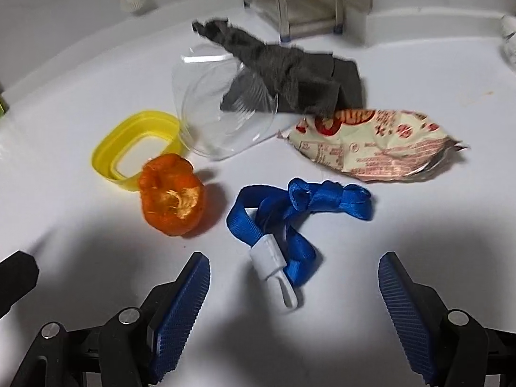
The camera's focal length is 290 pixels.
To crop this photo so the crinkled snack wrapper @ [370, 146] is cut out but the blue lanyard @ [280, 207] stays in, which side should be trimmed: right or left?

right

Would the claim 'the blue lanyard @ [280, 207] sits to the left of the crinkled snack wrapper @ [370, 146] from the camera's view' be accurate?

yes

If the items were numbered upward starting from the bottom of the picture, which of the crinkled snack wrapper @ [370, 146] or the blue lanyard @ [280, 207] gets the smaller number?

the blue lanyard

